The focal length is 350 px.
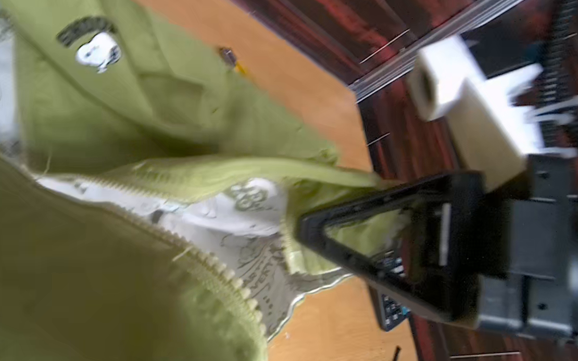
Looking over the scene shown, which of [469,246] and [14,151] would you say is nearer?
[469,246]

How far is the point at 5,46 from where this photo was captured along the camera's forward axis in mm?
264

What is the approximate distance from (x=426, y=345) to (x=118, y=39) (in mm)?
687

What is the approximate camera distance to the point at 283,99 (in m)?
0.605

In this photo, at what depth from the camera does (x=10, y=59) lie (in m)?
0.263

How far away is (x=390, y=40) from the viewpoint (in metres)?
0.803

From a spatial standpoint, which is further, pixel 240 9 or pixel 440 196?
pixel 240 9

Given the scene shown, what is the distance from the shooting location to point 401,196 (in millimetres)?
182

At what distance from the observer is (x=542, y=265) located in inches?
5.34

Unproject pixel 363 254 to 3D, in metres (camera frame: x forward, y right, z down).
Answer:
(0.184, 0.038, 0.036)

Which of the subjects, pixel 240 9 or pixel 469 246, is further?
pixel 240 9

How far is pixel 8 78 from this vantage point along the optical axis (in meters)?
0.259

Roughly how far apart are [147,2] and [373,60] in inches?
21.85

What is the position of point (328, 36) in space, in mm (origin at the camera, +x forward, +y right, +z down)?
(752, 77, -272)

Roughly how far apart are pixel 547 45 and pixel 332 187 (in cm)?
11.4

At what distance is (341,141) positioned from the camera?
71.9 cm

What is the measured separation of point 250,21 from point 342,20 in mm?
201
